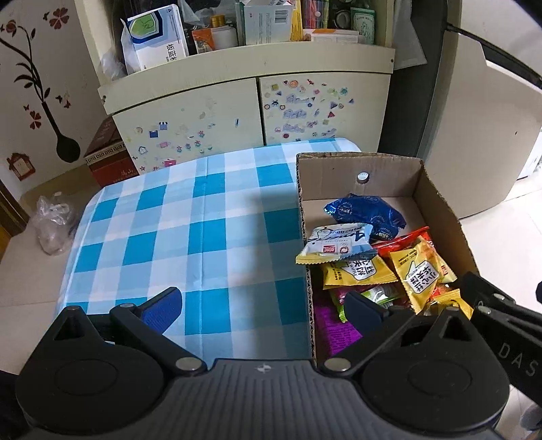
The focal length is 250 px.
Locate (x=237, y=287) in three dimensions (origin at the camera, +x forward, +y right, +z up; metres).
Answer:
(0.291, -0.030, -0.064)

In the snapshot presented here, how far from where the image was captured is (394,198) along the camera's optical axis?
1.113 feet

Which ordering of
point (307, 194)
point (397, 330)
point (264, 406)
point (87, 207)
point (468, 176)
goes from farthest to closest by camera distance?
point (468, 176) > point (87, 207) > point (307, 194) > point (397, 330) > point (264, 406)

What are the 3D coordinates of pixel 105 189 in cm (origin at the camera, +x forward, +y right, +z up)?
(45.5, -33.7, 9.3)

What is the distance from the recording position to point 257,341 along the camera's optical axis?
249 millimetres

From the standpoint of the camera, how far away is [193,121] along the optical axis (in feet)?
1.31

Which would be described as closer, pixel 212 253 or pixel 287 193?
pixel 212 253

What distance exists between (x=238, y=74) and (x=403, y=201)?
0.33 m

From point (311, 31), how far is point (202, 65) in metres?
0.20

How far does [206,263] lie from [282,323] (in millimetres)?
124

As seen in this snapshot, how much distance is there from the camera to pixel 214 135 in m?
0.43

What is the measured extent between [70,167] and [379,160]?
3.832 feet

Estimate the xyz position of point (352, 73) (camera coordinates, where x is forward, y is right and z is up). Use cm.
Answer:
(36.7, 16.0, 28.8)

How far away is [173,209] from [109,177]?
0.40 metres

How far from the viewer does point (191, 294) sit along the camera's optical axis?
0.29 metres

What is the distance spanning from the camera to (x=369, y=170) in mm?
315

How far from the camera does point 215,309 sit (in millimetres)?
276

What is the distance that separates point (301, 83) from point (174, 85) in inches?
8.39

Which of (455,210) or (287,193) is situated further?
(455,210)

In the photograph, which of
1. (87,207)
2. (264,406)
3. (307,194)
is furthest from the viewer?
(87,207)

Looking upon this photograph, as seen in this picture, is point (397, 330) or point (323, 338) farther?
point (323, 338)

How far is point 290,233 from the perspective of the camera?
13.12 inches

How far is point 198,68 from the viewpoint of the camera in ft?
1.08
